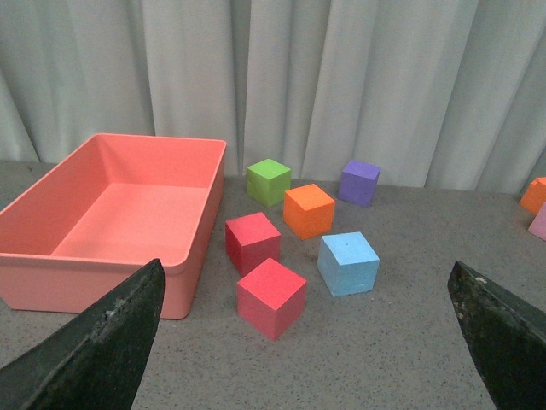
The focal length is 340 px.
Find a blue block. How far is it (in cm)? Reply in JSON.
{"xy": [347, 264], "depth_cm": 43.2}
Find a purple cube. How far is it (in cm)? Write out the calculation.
Position in the image: (359, 177)
Edges: (353, 202), (364, 162)
Apparent size = √((364 − 353)² + (202 − 162)²) = 41 px
Real size ≈ 8.1 cm
Distance = focal length × real size / apparent size = 340 × 8.1 / 41 = 67.2 cm
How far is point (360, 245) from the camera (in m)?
0.465
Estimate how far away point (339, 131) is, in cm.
65.9
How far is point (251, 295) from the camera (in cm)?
38.6
